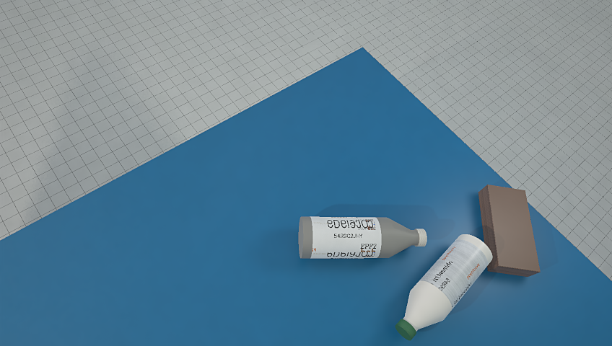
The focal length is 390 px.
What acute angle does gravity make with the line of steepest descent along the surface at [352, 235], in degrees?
77

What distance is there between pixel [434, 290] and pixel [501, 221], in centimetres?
20.6

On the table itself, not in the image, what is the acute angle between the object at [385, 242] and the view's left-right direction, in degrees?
2

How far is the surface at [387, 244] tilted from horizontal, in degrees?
39

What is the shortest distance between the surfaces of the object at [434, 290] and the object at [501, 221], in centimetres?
1.3

